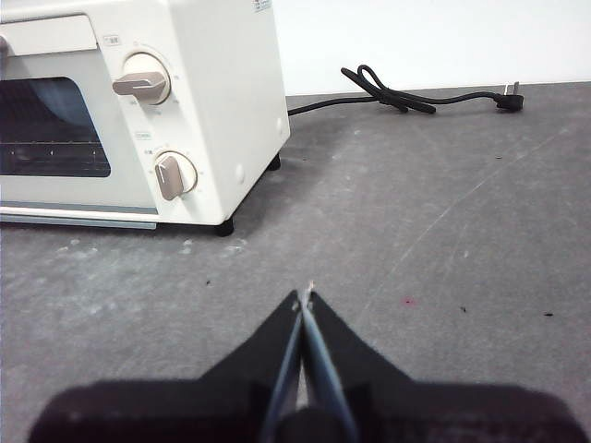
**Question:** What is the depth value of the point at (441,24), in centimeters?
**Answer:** 66.2 cm

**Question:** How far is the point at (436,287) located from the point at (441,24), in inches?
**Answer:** 20.5 in

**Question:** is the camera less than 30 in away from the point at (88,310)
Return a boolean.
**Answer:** true

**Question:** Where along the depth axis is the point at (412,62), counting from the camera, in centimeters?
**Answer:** 70.3 cm

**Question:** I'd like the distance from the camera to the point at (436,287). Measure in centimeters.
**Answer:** 30.6 cm

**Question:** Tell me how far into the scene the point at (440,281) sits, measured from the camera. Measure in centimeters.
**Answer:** 31.2 cm

